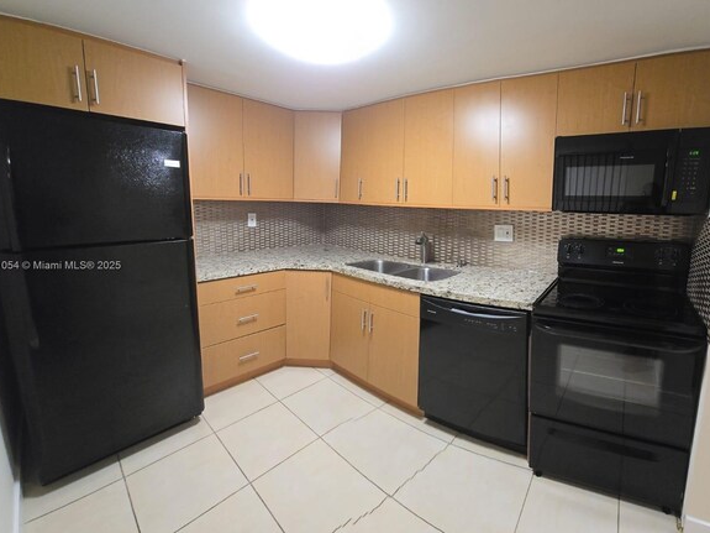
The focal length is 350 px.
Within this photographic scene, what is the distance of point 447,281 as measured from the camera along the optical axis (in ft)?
6.87

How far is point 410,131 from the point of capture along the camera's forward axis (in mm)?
2368

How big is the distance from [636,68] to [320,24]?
1.48 meters

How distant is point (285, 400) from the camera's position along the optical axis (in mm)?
2334

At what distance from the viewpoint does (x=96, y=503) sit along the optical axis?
5.04 ft

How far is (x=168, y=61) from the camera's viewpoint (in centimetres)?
188

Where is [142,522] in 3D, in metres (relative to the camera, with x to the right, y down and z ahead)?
(-0.88, 1.06, 1.45)

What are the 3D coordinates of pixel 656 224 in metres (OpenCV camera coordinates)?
(1.63, -0.23, 1.87)

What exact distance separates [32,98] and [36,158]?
34 cm

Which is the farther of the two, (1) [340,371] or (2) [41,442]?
(1) [340,371]

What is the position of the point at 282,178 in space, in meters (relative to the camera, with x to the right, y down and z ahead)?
(-0.58, -0.70, 2.80)

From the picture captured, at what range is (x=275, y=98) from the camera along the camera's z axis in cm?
254

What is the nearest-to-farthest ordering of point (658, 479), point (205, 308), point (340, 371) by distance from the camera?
point (658, 479)
point (205, 308)
point (340, 371)

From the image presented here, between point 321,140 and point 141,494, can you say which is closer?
point 141,494

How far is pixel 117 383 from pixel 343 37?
194cm

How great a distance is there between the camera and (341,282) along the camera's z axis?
2507mm

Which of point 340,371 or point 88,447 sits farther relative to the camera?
point 340,371

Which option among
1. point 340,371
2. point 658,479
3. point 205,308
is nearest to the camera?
point 658,479

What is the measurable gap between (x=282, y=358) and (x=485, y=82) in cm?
234

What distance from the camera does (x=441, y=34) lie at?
1502mm

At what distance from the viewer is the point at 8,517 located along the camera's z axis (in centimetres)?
129

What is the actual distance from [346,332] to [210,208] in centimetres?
144

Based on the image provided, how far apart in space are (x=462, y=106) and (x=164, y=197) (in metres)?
1.76
